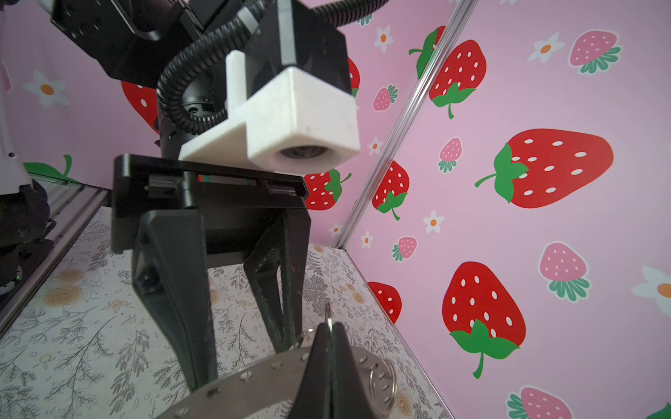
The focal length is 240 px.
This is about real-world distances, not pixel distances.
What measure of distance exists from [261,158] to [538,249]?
0.597 m

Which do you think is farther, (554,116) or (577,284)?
(554,116)

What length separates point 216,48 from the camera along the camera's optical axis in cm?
9.7

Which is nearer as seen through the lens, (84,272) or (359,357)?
(359,357)

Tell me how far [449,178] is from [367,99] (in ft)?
1.126

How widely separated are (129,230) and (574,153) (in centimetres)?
68.2

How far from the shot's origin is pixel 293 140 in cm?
6.9

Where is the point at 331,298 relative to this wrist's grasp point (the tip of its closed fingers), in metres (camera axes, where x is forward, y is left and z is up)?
(0.545, -0.002, -0.191)

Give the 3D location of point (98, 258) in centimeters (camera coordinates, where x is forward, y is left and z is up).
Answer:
(43.1, 42.9, -9.4)

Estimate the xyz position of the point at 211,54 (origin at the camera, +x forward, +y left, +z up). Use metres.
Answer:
(0.098, 0.051, 0.059)

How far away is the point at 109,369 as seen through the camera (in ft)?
1.017

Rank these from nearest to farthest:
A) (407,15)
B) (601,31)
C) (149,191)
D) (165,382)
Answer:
1. (149,191)
2. (165,382)
3. (601,31)
4. (407,15)

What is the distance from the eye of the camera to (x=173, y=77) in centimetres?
10.3

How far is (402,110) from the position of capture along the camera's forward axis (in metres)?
0.820

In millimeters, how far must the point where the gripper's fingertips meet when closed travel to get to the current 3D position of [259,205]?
72

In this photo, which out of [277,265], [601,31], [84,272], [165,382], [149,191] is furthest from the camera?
[601,31]

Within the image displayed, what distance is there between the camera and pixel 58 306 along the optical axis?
343 millimetres

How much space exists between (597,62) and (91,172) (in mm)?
1126

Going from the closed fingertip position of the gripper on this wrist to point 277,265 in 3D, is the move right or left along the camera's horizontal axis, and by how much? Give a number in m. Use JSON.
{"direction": "left", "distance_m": 0.037}

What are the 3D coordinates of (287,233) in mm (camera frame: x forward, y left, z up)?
(135, 25, -16)

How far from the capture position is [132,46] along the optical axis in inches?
5.84

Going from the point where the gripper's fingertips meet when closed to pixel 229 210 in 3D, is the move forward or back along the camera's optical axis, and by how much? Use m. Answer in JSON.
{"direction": "forward", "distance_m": 0.026}

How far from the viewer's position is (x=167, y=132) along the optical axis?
145mm

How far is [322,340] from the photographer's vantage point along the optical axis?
0.081 m

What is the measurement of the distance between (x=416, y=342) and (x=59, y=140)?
964mm

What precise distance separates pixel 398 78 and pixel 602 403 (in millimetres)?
810

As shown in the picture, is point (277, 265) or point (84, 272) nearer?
point (277, 265)
